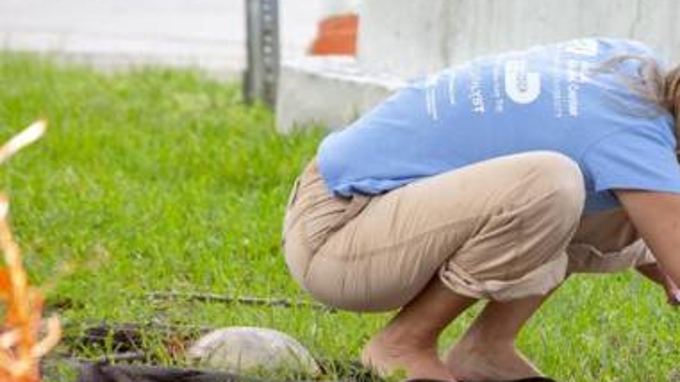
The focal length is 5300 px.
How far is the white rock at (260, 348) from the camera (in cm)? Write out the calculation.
Edges: (186, 354), (315, 359)
Real size ≈ 30.1 cm
Size in pixels = √((315 − 186)² + (359 − 354)²) = 129 px
Distance from the camera = focal length × real size / size in pixels = 5300 × 30.1 / 129 = 1236.7 cm
